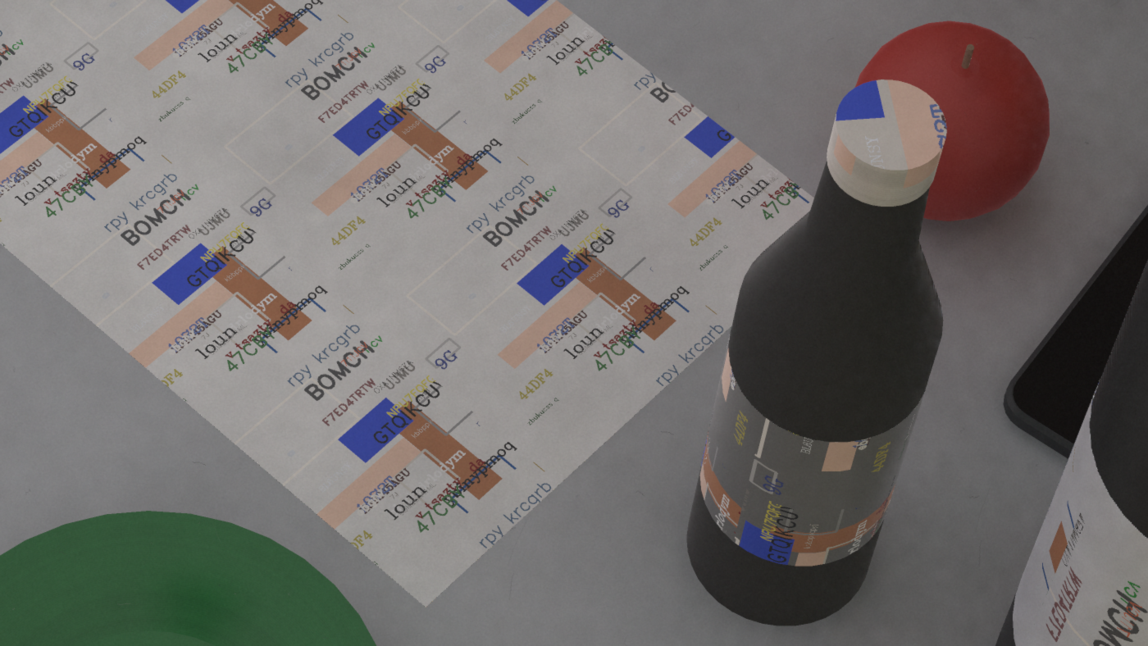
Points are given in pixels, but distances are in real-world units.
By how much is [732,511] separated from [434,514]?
0.11m

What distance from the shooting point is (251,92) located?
1.20 metres

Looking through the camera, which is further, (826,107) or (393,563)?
(826,107)

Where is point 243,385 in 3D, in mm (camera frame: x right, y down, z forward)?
(-108, 21, 1138)

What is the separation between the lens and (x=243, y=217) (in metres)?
1.17

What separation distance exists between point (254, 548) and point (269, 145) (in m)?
0.17

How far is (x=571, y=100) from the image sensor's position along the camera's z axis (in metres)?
1.21

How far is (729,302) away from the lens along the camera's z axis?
3.843 ft

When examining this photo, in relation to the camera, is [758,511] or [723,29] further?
[723,29]

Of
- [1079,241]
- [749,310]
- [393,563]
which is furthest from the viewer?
[1079,241]

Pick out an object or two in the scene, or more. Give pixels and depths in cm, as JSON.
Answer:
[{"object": "bottle", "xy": [824, 374], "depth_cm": 98.5}]

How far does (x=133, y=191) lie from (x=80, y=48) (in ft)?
0.21

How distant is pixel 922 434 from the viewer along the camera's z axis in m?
1.15

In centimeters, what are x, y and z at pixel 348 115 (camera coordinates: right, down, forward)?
(-7.8, -7.2, 120.0)

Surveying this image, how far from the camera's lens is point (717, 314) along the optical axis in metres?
1.17

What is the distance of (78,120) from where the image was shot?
119.0cm

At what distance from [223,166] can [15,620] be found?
0.19m

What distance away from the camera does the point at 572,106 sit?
3.971ft
